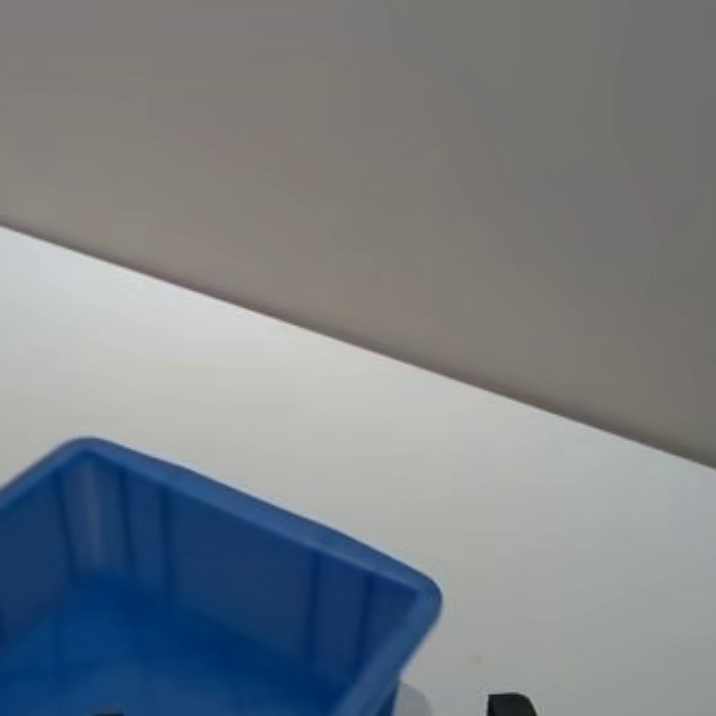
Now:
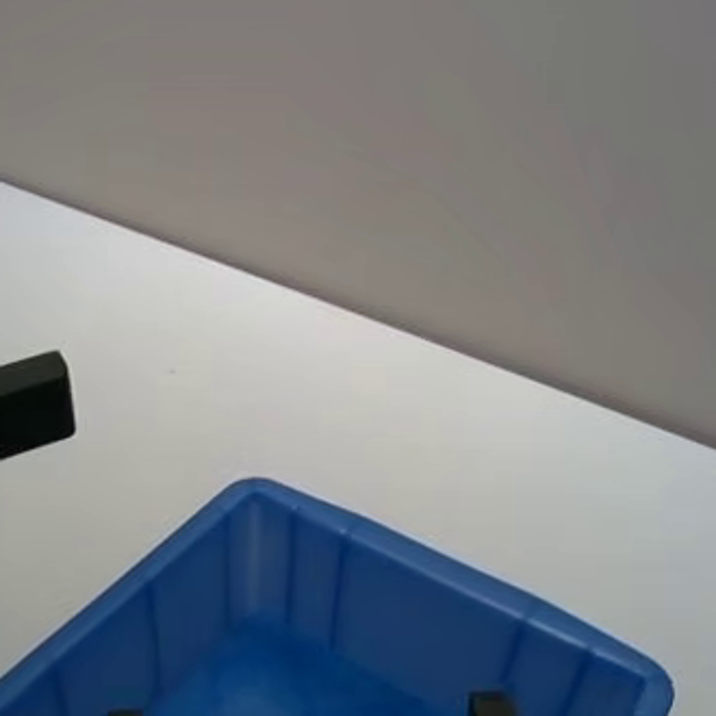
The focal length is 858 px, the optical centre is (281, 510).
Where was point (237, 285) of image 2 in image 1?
[120, 281]
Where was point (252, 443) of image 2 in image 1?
[119, 421]
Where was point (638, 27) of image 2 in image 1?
[448, 26]
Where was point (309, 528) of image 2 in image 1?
[135, 481]
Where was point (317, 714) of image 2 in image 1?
[152, 653]
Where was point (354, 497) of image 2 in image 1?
[210, 466]
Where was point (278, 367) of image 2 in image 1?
[151, 354]
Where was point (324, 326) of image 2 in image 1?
[199, 316]
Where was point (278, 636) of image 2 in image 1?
[122, 587]
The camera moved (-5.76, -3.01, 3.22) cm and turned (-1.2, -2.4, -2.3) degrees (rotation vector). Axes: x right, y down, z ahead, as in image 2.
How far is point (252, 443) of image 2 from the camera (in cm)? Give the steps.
In image 1: (119, 421)
Lens distortion: small
Corrected for the turn = (119, 421) rotated by (1.2, 2.4, 2.3) degrees = (160, 398)
Shift in x = 160 - 252 = -92 px
Pixels from centre = 160 - 281 = -121 px
Depth = (focal length · move right - pixels from centre · move ahead) / shift = (858 · (-5.76) - (-121) · 3.22) / (-92) = (-4942.08 - (-389.62)) / (-92) = -4552.46 / (-92) = 49.5 cm
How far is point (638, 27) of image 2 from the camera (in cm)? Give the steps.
In image 1: (448, 26)
Lens distortion: too large to triangulate
Depth by eye ≈ 42.5 cm
